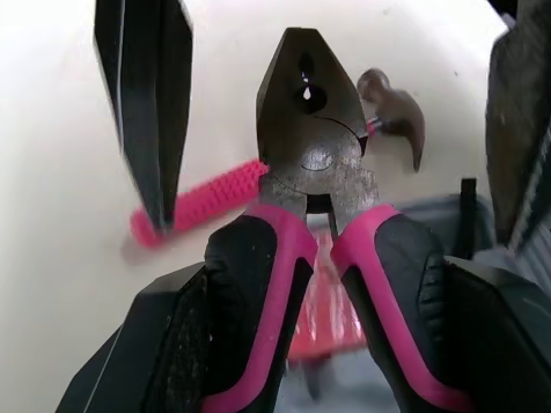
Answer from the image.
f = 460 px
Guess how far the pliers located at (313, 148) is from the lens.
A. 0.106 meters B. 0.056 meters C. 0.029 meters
A
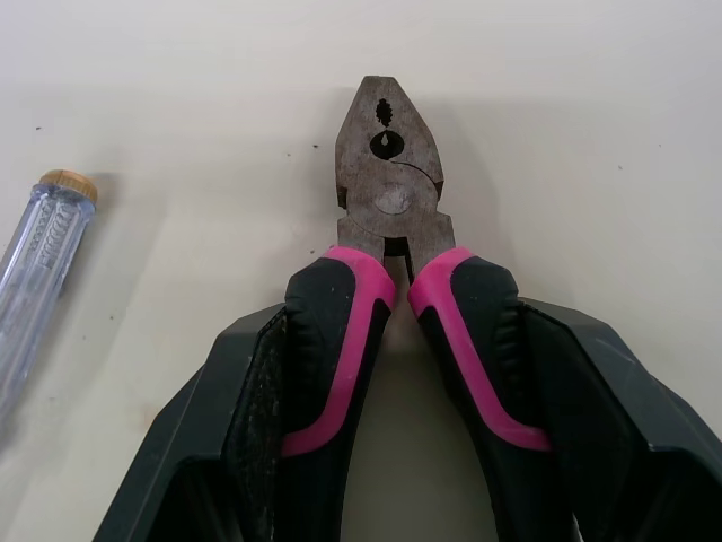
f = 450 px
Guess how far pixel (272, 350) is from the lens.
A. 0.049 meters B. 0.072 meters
B
